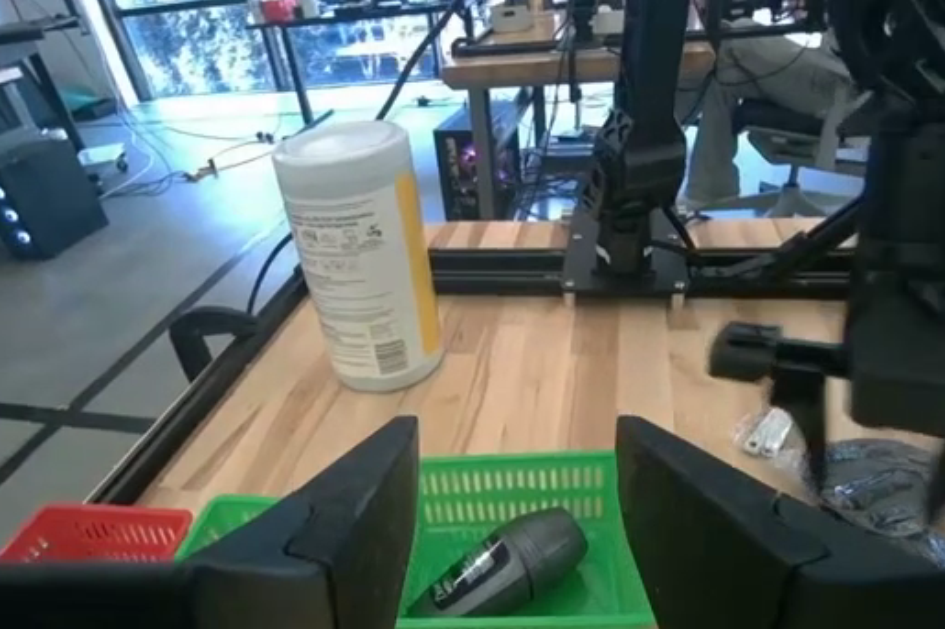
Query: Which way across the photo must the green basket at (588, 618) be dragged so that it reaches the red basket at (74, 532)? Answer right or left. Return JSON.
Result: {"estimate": "left"}
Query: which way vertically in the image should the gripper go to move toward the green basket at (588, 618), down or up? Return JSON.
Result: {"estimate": "down"}
